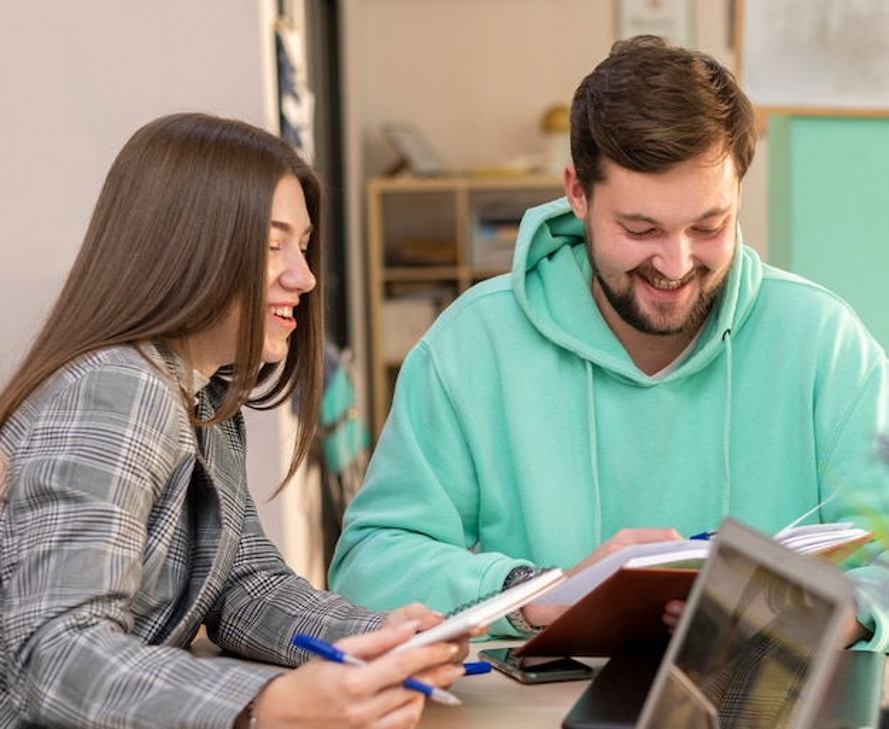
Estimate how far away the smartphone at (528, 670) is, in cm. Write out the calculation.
Edges: (479, 657), (593, 676)
Real span across the view ≈ 11.5 cm
Span in pixels = sqrt((593 - 479)^2 + (676 - 657)^2) = 116 px
Focal length ≈ 1260 px
Depth = focal length * real span / span in pixels = 1260 * 11.5 / 116 = 124.9 cm
